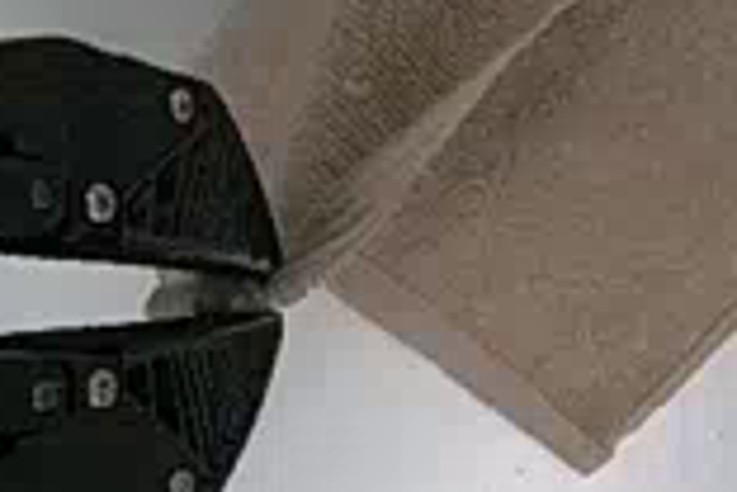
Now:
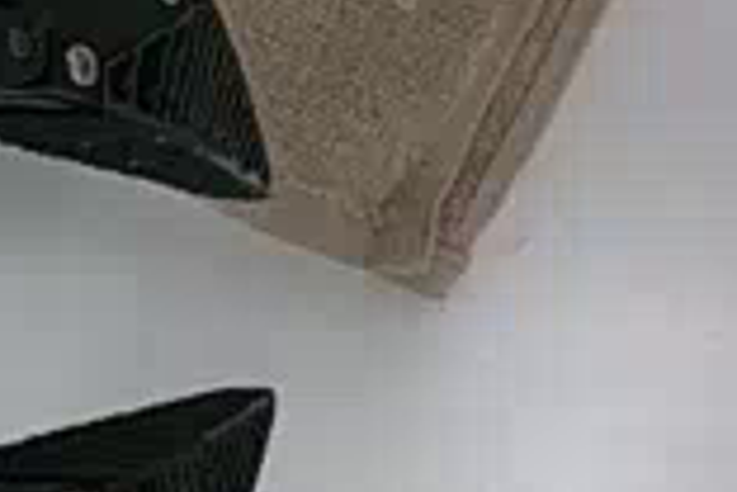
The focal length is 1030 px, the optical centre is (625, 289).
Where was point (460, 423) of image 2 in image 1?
out of view
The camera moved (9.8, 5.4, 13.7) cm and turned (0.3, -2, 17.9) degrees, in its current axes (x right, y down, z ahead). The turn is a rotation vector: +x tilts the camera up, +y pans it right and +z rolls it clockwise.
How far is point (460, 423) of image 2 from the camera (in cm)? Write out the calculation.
Same point in image 1: out of view, so can't triangulate
Depth by eye ≈ 28.7 cm
